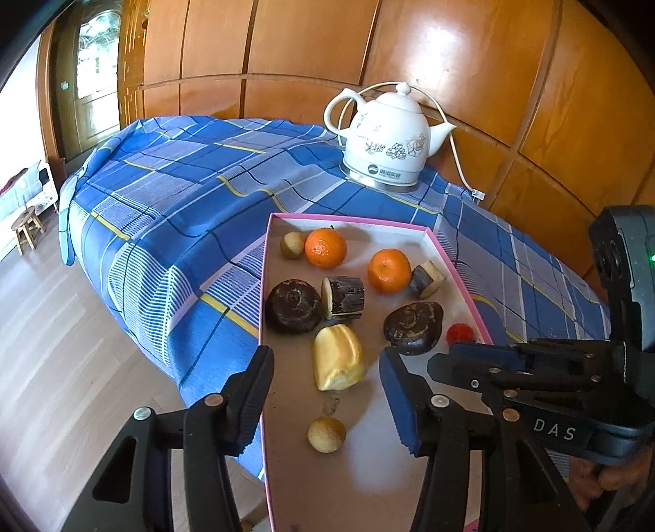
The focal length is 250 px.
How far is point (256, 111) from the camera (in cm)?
62.3
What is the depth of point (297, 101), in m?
0.56
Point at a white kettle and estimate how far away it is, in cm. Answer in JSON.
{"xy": [389, 137], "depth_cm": 34.1}
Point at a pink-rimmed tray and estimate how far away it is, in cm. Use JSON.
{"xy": [364, 486], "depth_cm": 12.3}
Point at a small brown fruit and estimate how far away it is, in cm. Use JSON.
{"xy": [326, 433], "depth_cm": 12.8}
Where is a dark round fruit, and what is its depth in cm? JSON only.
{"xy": [292, 309], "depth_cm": 18.1}
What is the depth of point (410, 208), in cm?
37.2
